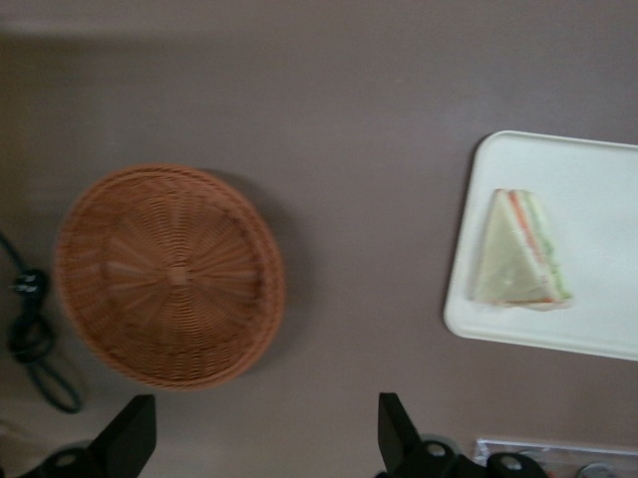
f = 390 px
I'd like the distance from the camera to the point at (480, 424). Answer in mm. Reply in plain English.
The point at (480, 424) is at a depth of 543 mm.
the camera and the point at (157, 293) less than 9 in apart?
no
